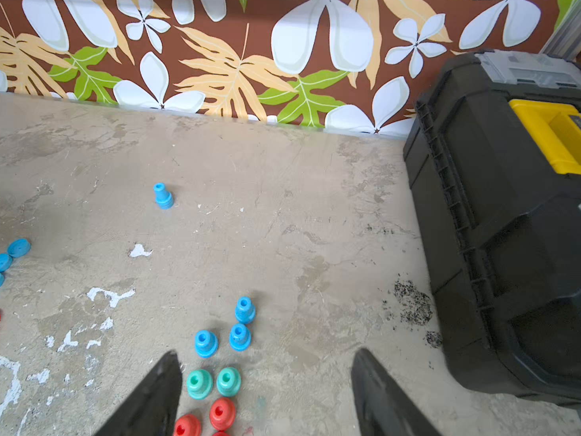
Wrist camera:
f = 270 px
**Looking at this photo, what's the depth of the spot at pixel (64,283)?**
about 33.2 cm

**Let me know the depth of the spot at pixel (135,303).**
about 32.9 cm

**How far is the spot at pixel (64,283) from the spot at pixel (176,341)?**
about 17.8 cm

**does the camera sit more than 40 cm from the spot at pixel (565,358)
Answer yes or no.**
no

